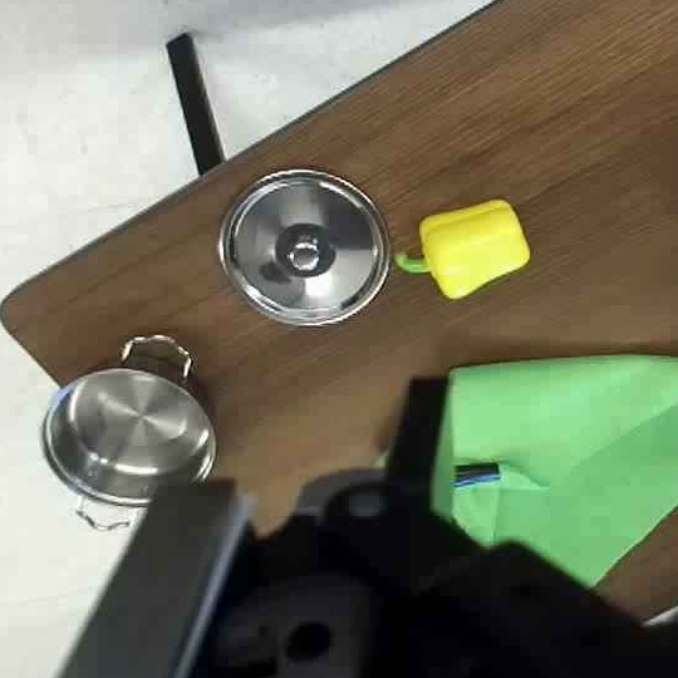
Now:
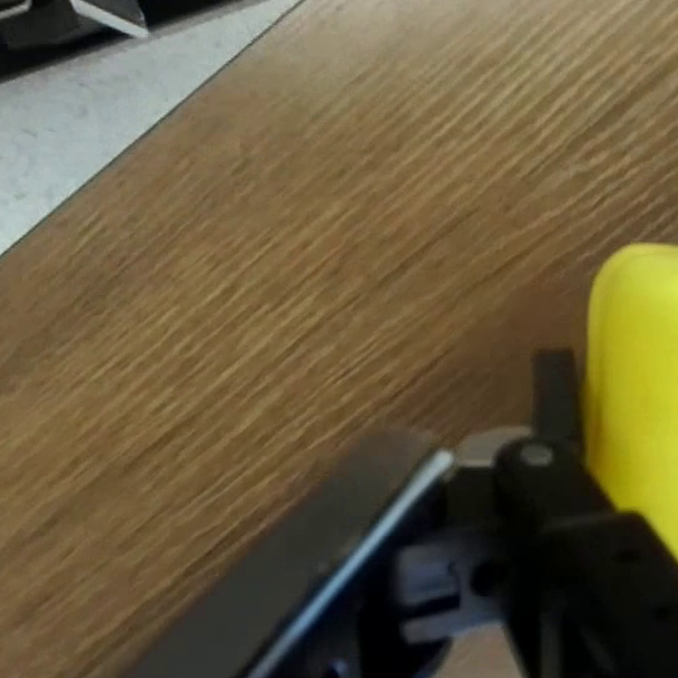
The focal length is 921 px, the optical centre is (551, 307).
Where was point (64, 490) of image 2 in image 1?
[497, 135]
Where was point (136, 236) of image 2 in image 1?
[567, 5]
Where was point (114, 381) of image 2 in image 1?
[536, 82]
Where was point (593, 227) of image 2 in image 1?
out of view
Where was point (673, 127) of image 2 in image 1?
out of view
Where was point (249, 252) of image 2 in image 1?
[621, 25]
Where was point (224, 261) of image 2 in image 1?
[607, 28]
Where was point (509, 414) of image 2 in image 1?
out of view
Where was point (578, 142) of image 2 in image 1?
out of view
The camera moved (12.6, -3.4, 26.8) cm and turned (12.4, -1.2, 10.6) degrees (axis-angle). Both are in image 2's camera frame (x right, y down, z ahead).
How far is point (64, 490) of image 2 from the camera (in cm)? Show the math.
Same point in image 1: (497, 135)
Lens distortion: small
Corrected for the turn = (497, 135) rotated by (-12.4, 1.2, -10.6) degrees = (505, 346)
Disparity in x = 505 − 64 = 441 px
Pixels from centre = 505 − 551 = -46 px
Depth = (focal length × move right − pixels from centre × move ahead) / disparity = (921 × 12.6 − (-46) × 26.8) / 441 = (11604.6 − (-1232.8)) / 441 = 12837.4 / 441 = 29.1 cm
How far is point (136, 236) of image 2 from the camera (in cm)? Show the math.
Same point in image 1: (567, 5)
Lens distortion: small
Corrected for the turn = (567, 5) rotated by (-12.4, 1.2, -10.6) degrees = (550, 213)
Disparity in x = 550 − 136 = 414 px
Pixels from centre = 550 − 551 = -1 px
Depth = (focal length × move right − pixels from centre × move ahead) / disparity = (921 × 12.6 − (-1) × 26.8) / 414 = (11604.6 − (-26.8)) / 414 = 11631.4 / 414 = 28.1 cm
